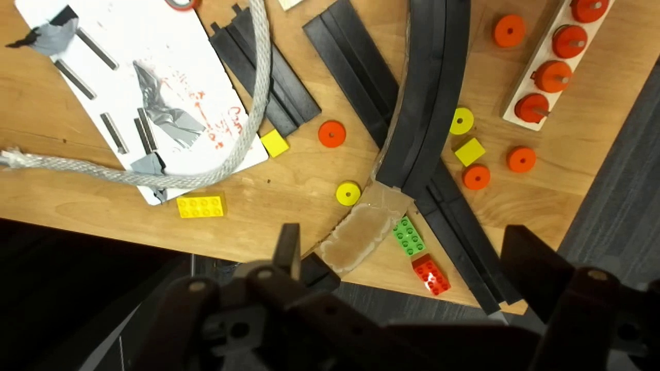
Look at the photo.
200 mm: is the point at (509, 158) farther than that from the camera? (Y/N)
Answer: Y
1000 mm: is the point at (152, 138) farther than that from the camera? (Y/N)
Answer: N
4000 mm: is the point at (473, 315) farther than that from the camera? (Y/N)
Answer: N
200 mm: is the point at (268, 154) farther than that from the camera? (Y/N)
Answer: Y
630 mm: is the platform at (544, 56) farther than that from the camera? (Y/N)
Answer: N
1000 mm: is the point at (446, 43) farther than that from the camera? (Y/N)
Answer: N
